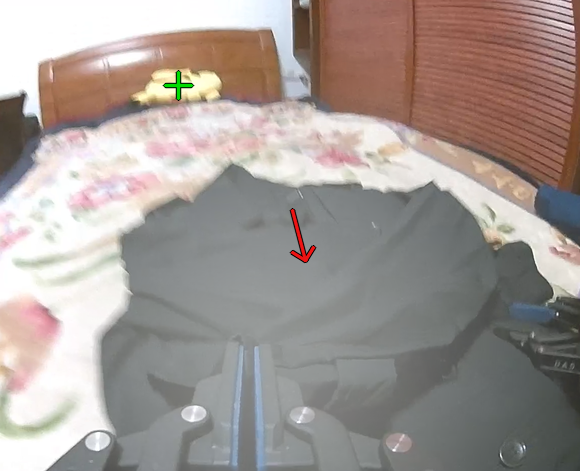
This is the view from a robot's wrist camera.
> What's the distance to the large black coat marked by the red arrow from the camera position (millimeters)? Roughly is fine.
Approximately 328 millimeters
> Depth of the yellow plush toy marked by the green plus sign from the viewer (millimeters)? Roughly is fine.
Approximately 1391 millimeters
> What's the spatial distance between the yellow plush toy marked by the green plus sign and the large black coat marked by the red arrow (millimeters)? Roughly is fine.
Approximately 1450 millimeters
